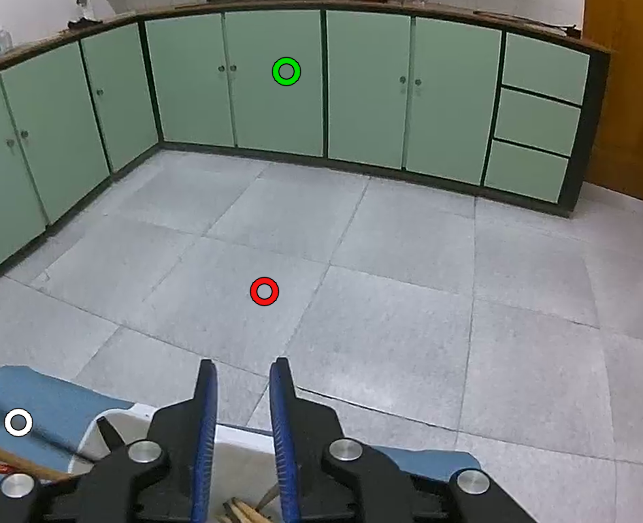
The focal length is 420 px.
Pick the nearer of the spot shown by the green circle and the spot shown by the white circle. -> The spot shown by the white circle.
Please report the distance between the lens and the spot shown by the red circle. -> Around 4.2 feet.
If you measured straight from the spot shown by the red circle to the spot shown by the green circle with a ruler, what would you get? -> Around 3.4 feet.
